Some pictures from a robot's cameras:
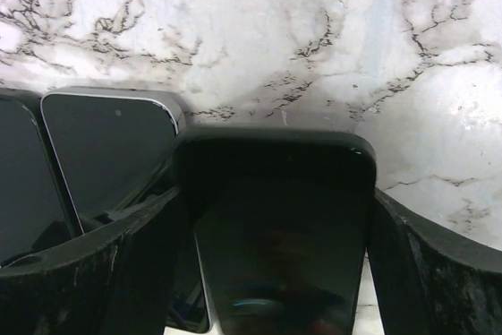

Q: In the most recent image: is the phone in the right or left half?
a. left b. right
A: a
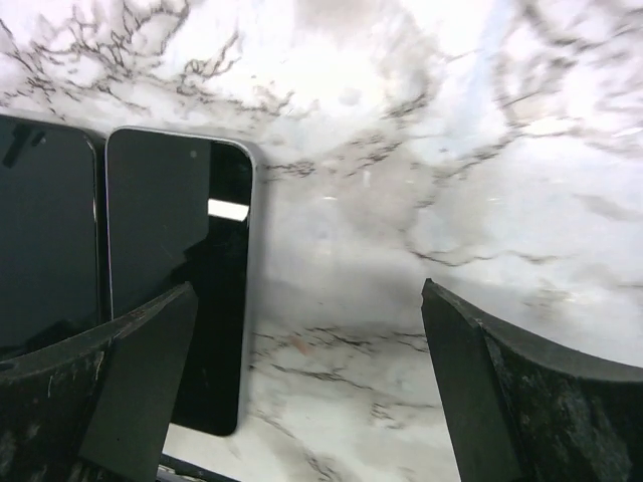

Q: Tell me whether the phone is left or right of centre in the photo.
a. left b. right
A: a
